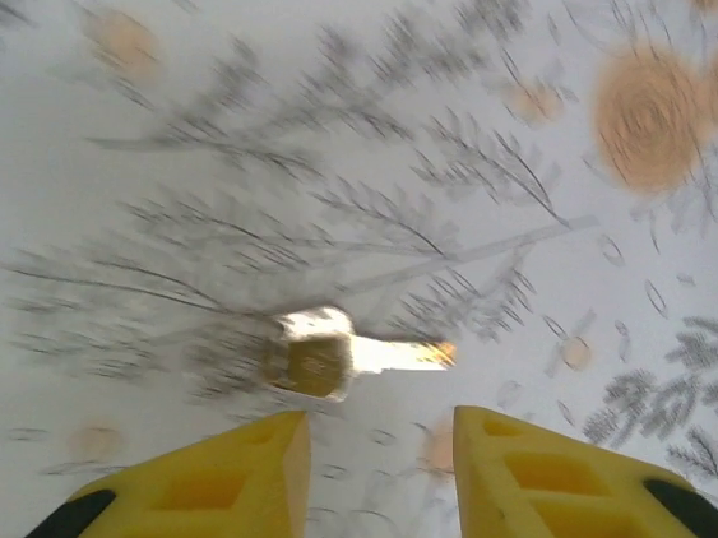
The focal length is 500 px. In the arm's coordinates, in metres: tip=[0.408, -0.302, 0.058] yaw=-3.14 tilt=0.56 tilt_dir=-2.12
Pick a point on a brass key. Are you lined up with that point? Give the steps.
Brass key: pixel (339, 358)
Where the gripper would land: (332, 385)
Error right in the picture ~ 0.001 m
Error up in the picture ~ 0.007 m
Picture right, in the arm's axes = (cos(yaw), sin(yaw)) = (cos(-3.14), sin(-3.14)) = (-1.000, -0.002)
Picture up, in the arm's axes = (-sin(yaw), cos(yaw)) = (0.002, -1.000)
Move = error right * picture right + error up * picture up = 0.001 * (-1.000, -0.002) + 0.007 * (0.002, -1.000) = (-0.001, -0.007) m
New position = tip + move = (0.408, -0.302) + (-0.001, -0.007) = (0.407, -0.309) m
Distance to move = sqrt((-0.001)**2 + (-0.007)**2) = 0.007 m
Lined up (within 0.02 m)? 0.007 < 0.02, so yes
